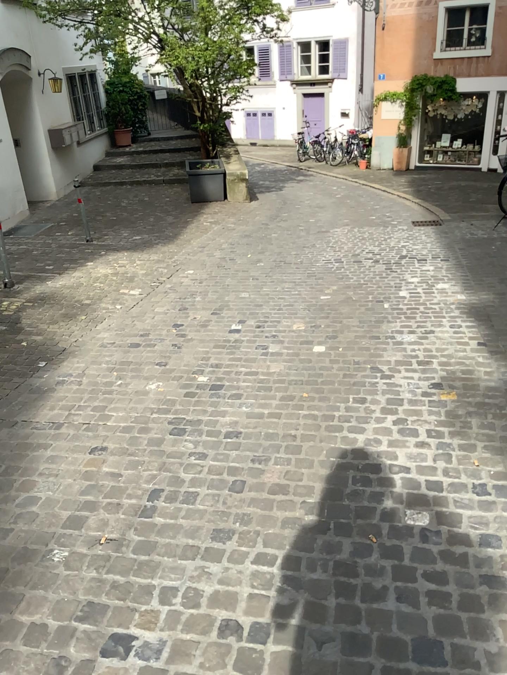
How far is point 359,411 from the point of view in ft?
9.79

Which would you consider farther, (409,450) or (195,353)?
(195,353)

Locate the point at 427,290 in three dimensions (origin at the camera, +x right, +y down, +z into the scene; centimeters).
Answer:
(153, -35, 488)

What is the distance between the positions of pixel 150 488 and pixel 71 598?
0.62 m

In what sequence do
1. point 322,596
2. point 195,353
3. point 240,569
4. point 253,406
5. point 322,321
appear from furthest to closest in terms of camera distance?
point 322,321 > point 195,353 > point 253,406 > point 240,569 > point 322,596

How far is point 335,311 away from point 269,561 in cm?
275

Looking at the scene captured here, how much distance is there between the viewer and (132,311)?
473 cm

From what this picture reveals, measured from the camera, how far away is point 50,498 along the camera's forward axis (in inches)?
96.6

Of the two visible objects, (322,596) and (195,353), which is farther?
(195,353)

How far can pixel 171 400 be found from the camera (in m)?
3.23

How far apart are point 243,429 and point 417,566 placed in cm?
116

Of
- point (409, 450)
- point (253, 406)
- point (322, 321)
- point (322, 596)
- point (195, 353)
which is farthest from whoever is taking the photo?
point (322, 321)

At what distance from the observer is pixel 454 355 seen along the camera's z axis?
3547 mm

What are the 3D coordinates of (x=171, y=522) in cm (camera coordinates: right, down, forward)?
(-33, 78, 226)

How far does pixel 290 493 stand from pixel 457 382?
4.48ft

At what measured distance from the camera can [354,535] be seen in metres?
2.12

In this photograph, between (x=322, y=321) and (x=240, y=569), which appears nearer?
(x=240, y=569)

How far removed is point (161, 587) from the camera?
194 cm

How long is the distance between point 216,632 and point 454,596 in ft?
2.56

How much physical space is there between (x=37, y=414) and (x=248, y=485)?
1.43 meters

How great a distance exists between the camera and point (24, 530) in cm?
227

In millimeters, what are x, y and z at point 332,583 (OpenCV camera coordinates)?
(275, 865, 1913)

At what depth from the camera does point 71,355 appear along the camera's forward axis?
12.9 feet
